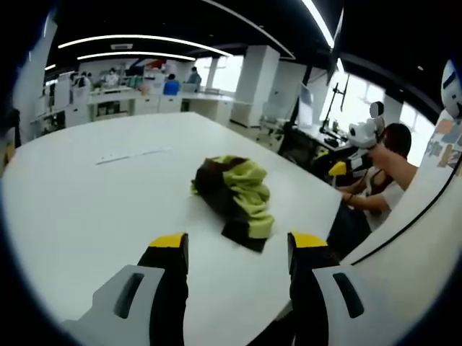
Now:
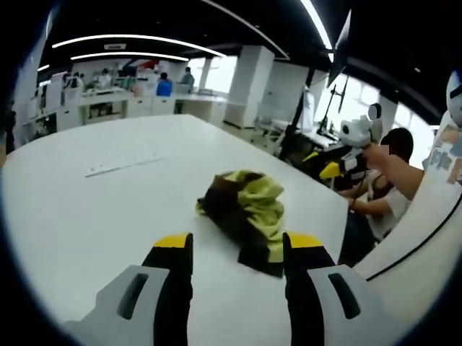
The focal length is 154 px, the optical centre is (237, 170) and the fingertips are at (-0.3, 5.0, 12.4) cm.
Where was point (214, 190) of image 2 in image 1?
[204, 171]
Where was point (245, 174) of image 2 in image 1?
[232, 159]
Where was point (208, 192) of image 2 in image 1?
[198, 172]
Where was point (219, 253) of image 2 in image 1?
[208, 227]
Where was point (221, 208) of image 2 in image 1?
[211, 188]
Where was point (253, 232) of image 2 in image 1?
[236, 209]
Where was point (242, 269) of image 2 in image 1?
[226, 241]
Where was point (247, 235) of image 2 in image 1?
[231, 211]
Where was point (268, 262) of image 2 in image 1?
[249, 237]
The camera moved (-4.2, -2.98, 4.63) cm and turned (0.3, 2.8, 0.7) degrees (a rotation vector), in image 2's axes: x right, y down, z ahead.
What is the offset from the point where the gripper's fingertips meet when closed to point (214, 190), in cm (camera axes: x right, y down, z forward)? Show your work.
Same point in image 1: (204, 171)
Lens distortion: small
Without the rotation = (204, 171) rotated by (-0.3, -2.8, -0.7) degrees = (196, 172)
Disparity in x = 196 - 214 = -18 px
Pixels from centre = 196 - 237 = -41 px
Depth = (focal length × move right - pixels from centre × move ahead) / disparity = (154 × (-4.2) - (-41) × 4.63) / (-18) = (-646.8 - (-189.83)) / (-18) = -456.97 / (-18) = 25.4 cm
Right of the camera = (x - centre x) × depth / focal length = (214 - 237) × 25.4 / 154 = -3.8 cm
Down from the camera = (y - centre y) × depth / focal length = (190 - 170) × 25.4 / 154 = 3.3 cm
From the fingertips = (right, down, depth) - fingertips = (-3.8, 3.3, 25.4) - (-0.3, 5.0, 12.4) = (-3.5, -1.7, 13.0) cm
Would the fingertips close on that exact spot? no
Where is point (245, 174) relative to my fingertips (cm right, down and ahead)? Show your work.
Same point in image 1: (232, 159)
Lens distortion: small
Without the rotation = (232, 159) rotated by (-0.3, -2.8, -0.7) degrees = (224, 160)
Disparity in x = 224 - 245 = -21 px
Pixels from centre = 224 - 237 = -13 px
Depth = (focal length × move right - pixels from centre × move ahead) / disparity = (154 × (-4.2) - (-13) × 4.63) / (-21) = (-646.8 - (-60.19)) / (-21) = -586.61 / (-21) = 27.9 cm
Right of the camera = (x - centre x) × depth / focal length = (245 - 237) × 27.9 / 154 = 1.4 cm
Down from the camera = (y - centre y) × depth / focal length = (174 - 170) × 27.9 / 154 = 0.7 cm
From the fingertips = (right, down, depth) - fingertips = (1.4, 0.7, 27.9) - (-0.3, 5.0, 12.4) = (1.7, -4.3, 15.5) cm
Would the fingertips close on that exact spot? no
